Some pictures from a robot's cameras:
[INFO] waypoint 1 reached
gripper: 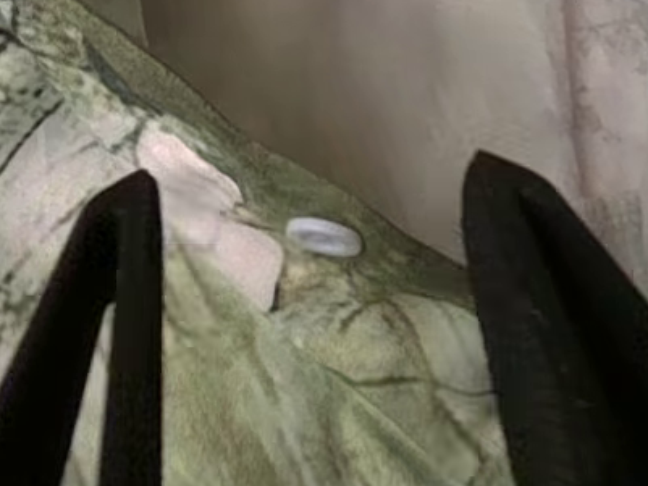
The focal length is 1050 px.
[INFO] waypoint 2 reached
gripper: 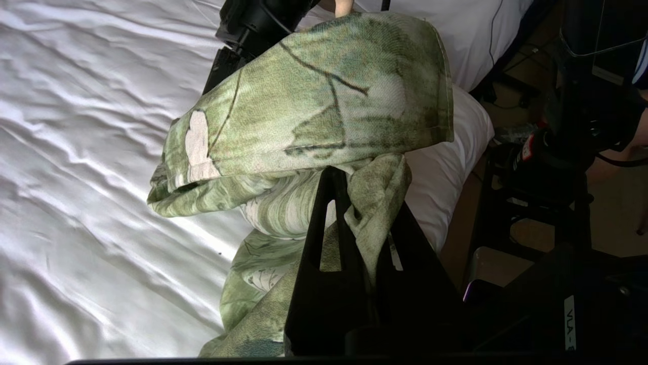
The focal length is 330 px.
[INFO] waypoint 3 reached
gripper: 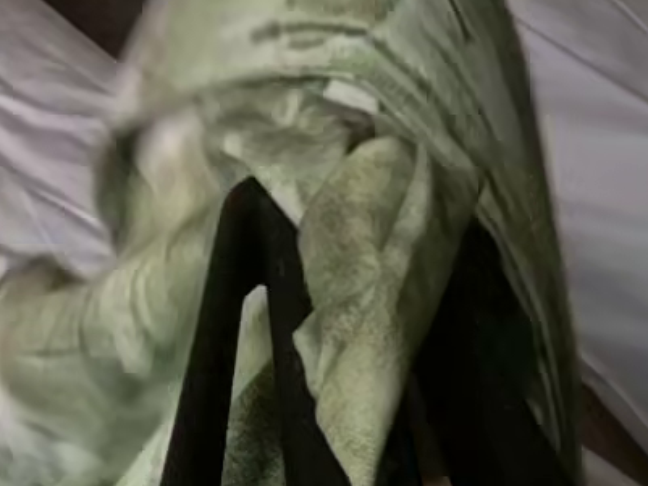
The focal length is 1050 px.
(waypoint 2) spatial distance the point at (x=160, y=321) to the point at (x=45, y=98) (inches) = 14
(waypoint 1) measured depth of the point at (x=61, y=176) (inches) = 8
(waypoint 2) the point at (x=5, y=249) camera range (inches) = 14
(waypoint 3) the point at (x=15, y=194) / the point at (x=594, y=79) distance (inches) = 30
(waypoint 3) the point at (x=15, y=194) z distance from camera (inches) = 27
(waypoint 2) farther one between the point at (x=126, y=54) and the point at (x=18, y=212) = point at (x=126, y=54)
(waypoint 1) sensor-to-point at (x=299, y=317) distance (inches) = 8
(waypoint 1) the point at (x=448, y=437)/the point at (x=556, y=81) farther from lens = point at (x=556, y=81)
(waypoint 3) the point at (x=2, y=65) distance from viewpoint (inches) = 32
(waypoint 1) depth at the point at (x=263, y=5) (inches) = 9
